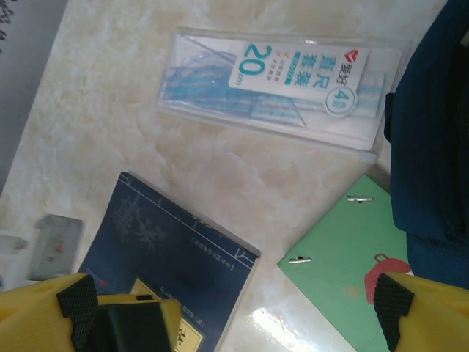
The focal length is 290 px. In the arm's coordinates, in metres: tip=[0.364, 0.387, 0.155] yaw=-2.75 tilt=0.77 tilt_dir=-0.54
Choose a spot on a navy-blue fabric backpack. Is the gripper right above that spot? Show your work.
Navy-blue fabric backpack: at (427, 110)
Spot straight below the gripper: (325, 250)
Offset right in the image ≈ 0.064 m
Offset up in the image ≈ 0.075 m
Image right, in the arm's axes = (cos(yaw), sin(yaw)) = (cos(-2.75), sin(-2.75)) = (-0.924, -0.382)
Image up, in the arm's axes = (-sin(yaw), cos(yaw)) = (0.382, -0.924)
Move = offset right × image right + offset up × image up = 0.064 × (-0.924, -0.382) + 0.075 × (0.382, -0.924) = (-0.030, -0.094) m
Goal = tip + move = (0.364, 0.387) + (-0.030, -0.094) = (0.334, 0.293) m
Length of the move = √((-0.030)² + (-0.094)²) = 0.099 m
Lined up (within 0.02 m)? 0.099 ≥ 0.02, so no
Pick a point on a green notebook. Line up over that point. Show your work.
Green notebook: at (355, 243)
Spot straight below the gripper: (325, 250)
Offset right in the image ≈ 0.020 m
Offset up in the image ≈ 0.006 m
Image right, in the arm's axes = (cos(yaw), sin(yaw)) = (cos(-2.75), sin(-2.75)) = (-0.924, -0.382)
Image up, in the arm's axes = (-sin(yaw), cos(yaw)) = (0.382, -0.924)
Move = offset right × image right + offset up × image up = 0.020 × (-0.924, -0.382) + 0.006 × (0.382, -0.924) = (-0.016, -0.013) m
Goal = tip + move = (0.364, 0.387) + (-0.016, -0.013) = (0.348, 0.374) m
Length of the move = √((-0.016)² + (-0.013)²) = 0.021 m
Lined up before the move (within 0.02 m)? 0.021 ≥ 0.02, so no
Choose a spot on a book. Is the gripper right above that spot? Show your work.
Book: at (155, 248)
Spot straight below the gripper: (325, 250)
Offset right in the image ≈ -0.169 m
Offset up in the image ≈ -0.006 m
Image right, in the arm's axes = (cos(yaw), sin(yaw)) = (cos(-2.75), sin(-2.75)) = (-0.924, -0.382)
Image up, in the arm's axes = (-sin(yaw), cos(yaw)) = (0.382, -0.924)
Move = offset right × image right + offset up × image up = -0.169 × (-0.924, -0.382) + (-0.006) × (0.382, -0.924) = (0.154, 0.070) m
Goal = tip + move = (0.364, 0.387) + (0.154, 0.070) = (0.518, 0.457) m
Length of the move = √(0.154² + 0.070²) = 0.169 m
Lined up (within 0.02 m)? 0.169 ≥ 0.02, so no
